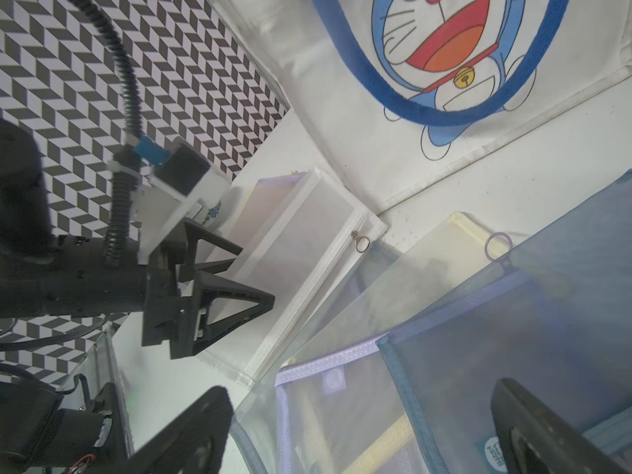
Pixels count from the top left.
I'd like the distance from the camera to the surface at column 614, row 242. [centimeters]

Approx. 15.7 centimeters.

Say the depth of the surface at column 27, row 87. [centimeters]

Approx. 52.5 centimeters.

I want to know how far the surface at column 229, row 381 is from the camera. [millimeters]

Approx. 325 millimeters.

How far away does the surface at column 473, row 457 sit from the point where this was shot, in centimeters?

Approx. 14.0 centimeters.

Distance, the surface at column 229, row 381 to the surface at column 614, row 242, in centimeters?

Approx. 38.0 centimeters.

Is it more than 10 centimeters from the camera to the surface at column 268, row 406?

Yes.

